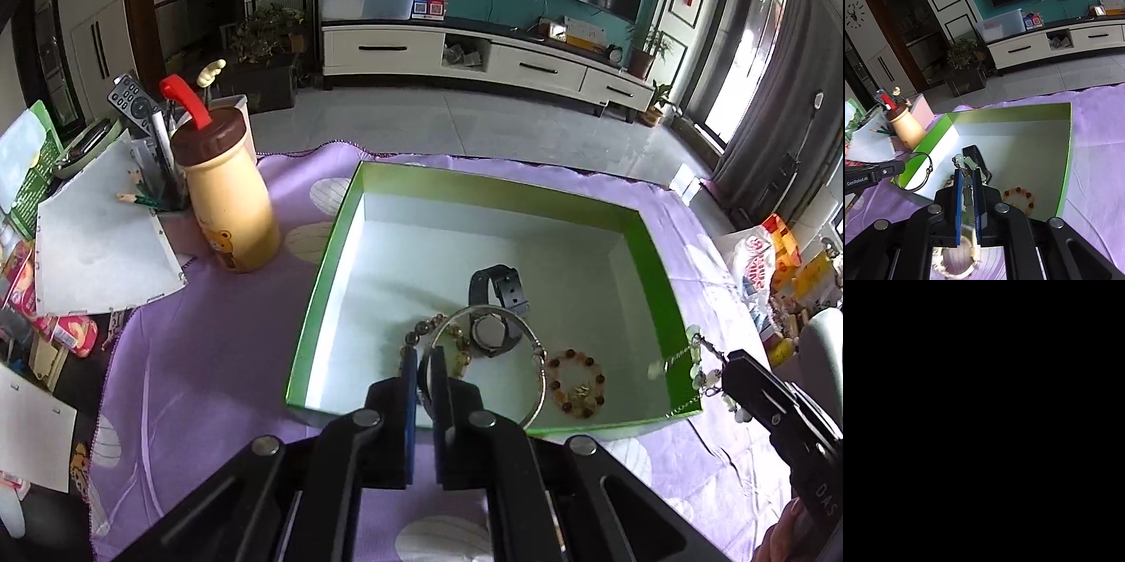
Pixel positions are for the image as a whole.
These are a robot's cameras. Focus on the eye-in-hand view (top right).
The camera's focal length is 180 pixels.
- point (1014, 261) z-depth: 0.05 meters
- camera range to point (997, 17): 1.35 meters
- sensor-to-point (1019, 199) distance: 0.25 meters
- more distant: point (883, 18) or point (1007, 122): point (883, 18)
